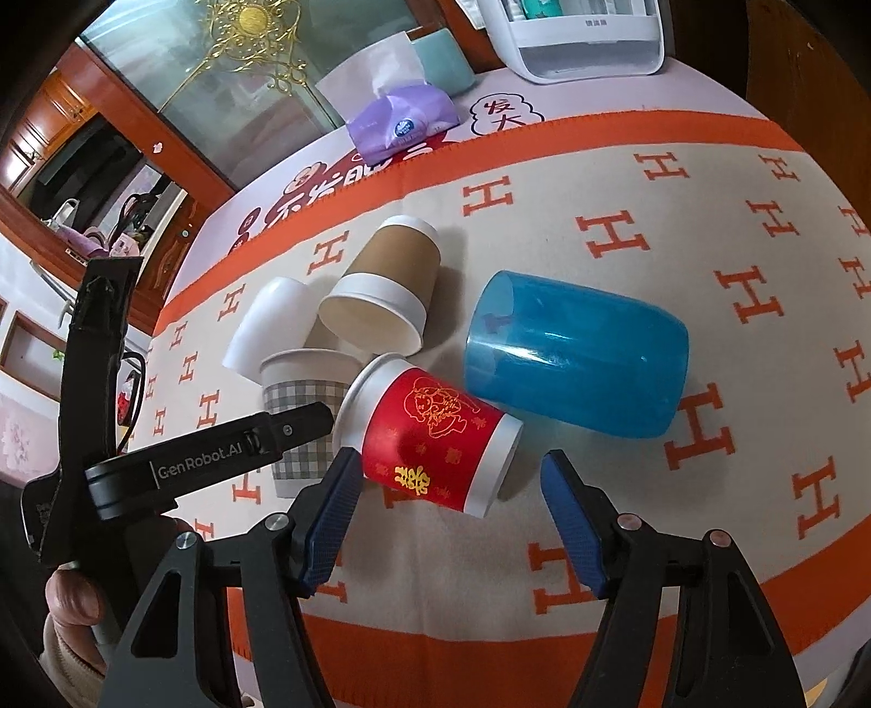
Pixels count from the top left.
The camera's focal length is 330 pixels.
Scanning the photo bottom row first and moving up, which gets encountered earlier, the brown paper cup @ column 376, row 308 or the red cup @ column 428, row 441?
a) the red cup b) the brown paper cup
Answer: a)
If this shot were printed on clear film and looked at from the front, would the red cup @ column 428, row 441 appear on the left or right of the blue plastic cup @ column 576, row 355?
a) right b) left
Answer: b)
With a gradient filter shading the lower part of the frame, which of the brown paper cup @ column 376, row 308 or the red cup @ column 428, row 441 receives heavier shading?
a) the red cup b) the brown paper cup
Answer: a)
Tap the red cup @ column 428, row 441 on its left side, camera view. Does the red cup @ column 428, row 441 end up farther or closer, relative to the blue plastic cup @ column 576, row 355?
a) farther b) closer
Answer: b)
